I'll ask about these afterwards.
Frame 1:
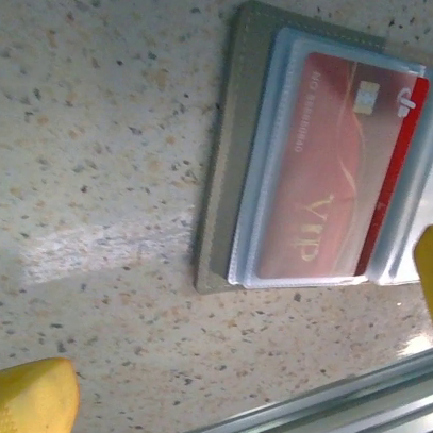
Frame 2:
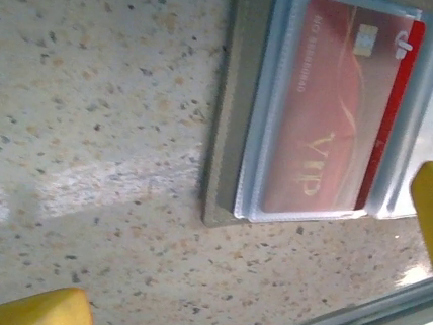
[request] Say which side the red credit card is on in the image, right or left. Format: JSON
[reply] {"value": "right"}
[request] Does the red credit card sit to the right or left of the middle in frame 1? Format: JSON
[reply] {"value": "right"}
